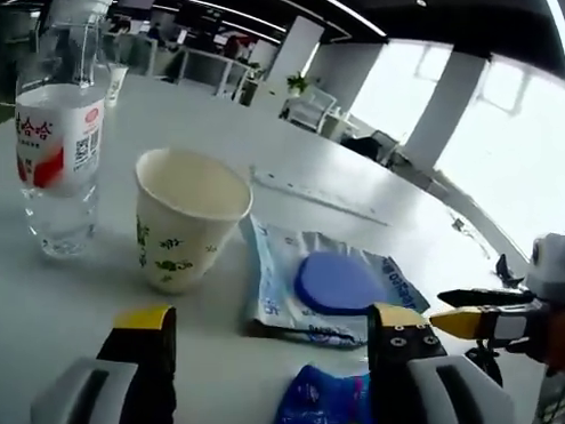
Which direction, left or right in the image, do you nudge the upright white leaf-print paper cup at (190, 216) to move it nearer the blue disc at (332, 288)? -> right
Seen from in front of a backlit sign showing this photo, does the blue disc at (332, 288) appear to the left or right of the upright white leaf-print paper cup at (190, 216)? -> right
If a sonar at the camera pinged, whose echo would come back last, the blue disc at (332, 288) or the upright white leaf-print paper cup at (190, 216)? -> the blue disc
